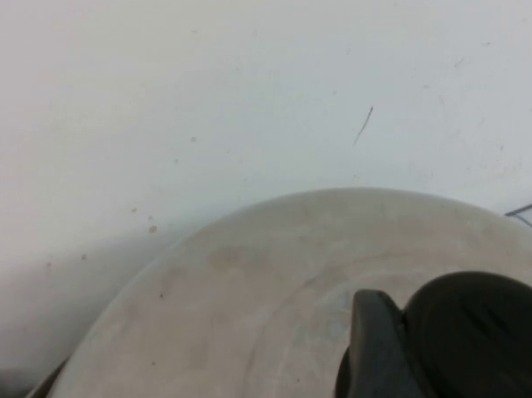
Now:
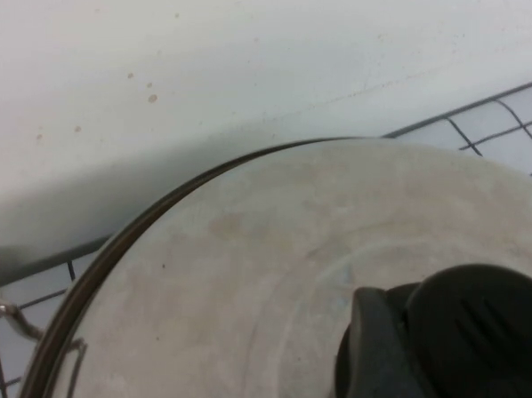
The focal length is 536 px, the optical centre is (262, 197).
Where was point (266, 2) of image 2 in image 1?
[265, 168]
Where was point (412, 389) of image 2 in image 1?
on the gripper
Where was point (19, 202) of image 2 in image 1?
[36, 345]
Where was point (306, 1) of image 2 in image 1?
[299, 167]
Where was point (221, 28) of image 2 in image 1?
[227, 190]
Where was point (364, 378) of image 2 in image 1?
on the gripper
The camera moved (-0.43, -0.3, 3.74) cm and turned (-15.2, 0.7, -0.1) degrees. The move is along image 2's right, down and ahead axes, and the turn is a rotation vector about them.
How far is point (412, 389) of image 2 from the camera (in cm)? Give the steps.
Match in image 1: it moves with the camera, so can't triangulate
Depth by eye ≈ 7.5 cm
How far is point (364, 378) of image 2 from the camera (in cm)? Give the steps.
Match in image 1: it moves with the camera, so can't triangulate
Depth by eye ≈ 7.8 cm
